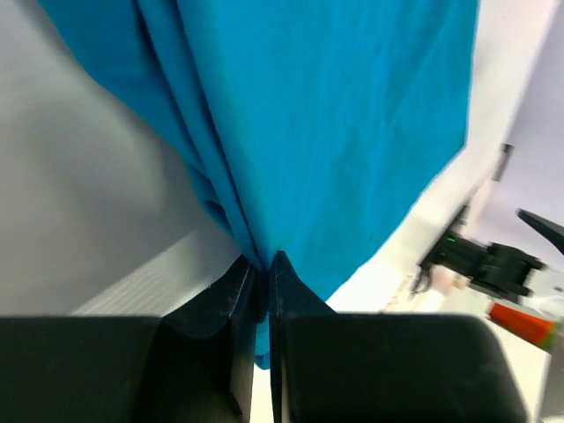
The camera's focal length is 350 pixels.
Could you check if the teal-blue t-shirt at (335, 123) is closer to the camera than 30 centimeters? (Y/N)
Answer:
Y
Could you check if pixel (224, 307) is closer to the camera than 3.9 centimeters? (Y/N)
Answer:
N
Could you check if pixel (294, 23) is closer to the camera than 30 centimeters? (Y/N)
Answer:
Y
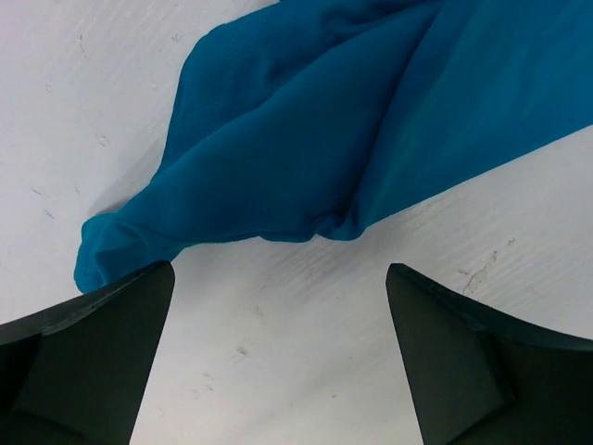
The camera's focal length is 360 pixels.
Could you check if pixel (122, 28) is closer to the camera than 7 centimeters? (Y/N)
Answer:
N
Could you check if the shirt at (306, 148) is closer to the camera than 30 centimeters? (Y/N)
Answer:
Y
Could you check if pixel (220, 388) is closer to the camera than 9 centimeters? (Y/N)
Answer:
N
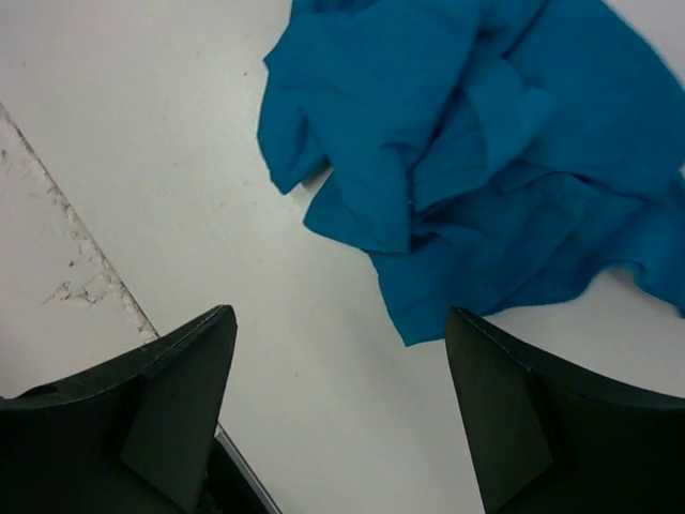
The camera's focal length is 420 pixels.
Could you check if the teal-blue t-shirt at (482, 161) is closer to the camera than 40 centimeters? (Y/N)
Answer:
Y
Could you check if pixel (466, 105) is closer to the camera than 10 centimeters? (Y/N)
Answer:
N
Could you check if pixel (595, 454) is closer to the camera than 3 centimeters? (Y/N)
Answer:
N
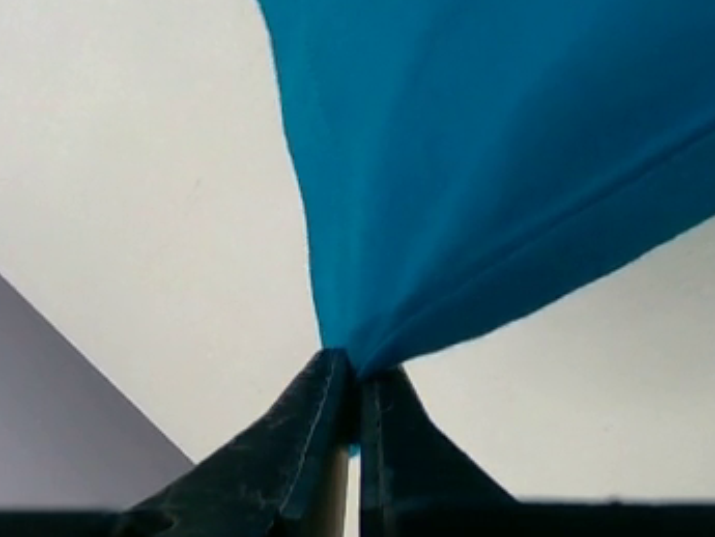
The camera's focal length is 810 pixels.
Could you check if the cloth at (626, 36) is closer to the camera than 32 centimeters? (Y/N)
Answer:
Y
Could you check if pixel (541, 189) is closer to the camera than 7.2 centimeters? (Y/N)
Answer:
N
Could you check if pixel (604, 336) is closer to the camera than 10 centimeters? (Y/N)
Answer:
N
